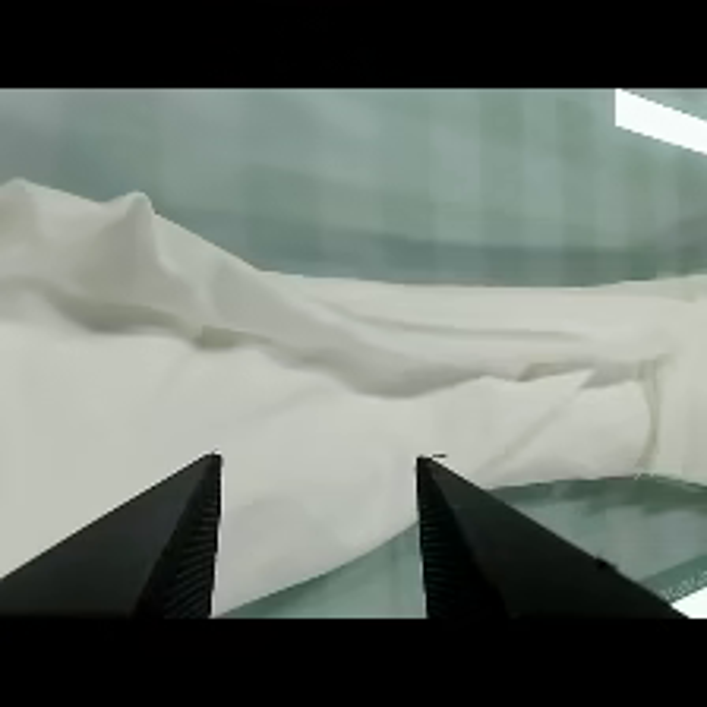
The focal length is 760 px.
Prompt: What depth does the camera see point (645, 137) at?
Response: Somewhere near 544 mm.

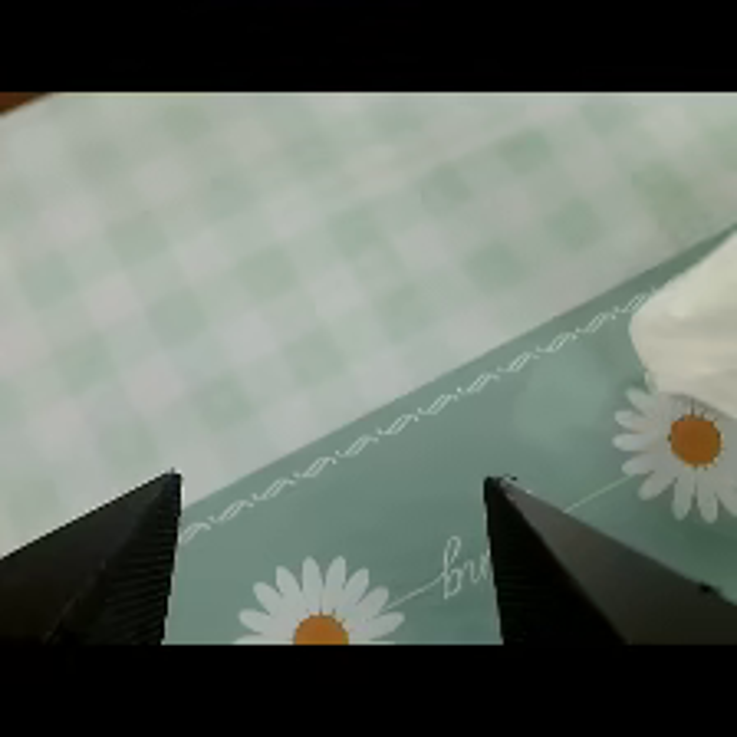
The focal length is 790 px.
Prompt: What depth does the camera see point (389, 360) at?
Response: Somewhere near 605 mm.

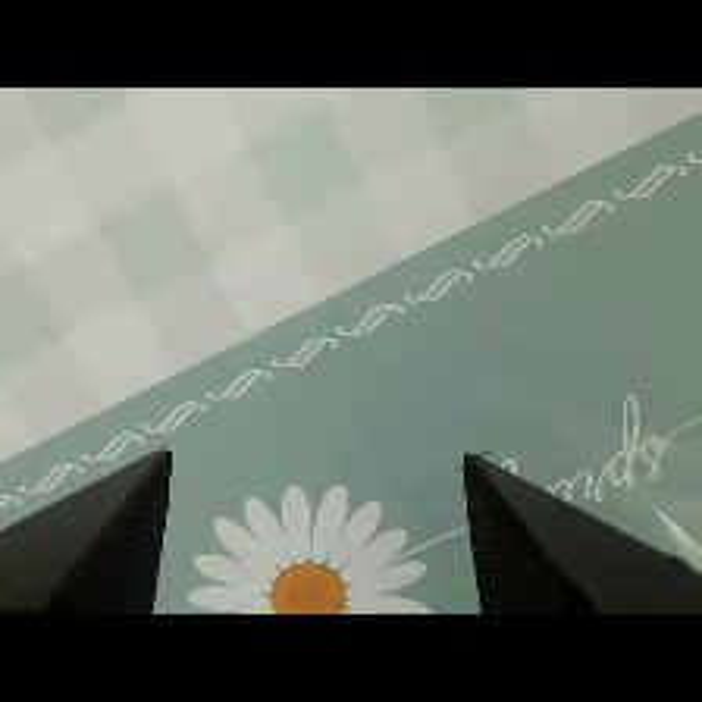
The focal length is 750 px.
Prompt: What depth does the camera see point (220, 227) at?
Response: Somewhere near 346 mm.

